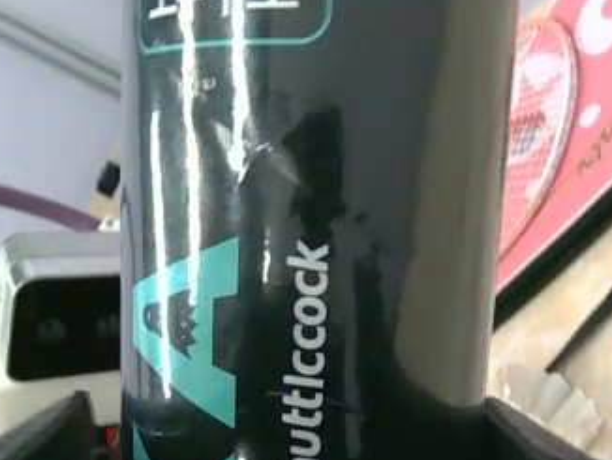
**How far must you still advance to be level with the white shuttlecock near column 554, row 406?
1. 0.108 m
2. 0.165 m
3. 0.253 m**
2

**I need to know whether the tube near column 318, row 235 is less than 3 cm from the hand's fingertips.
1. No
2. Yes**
1

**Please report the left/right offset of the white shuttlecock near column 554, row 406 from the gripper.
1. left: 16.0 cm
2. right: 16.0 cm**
2

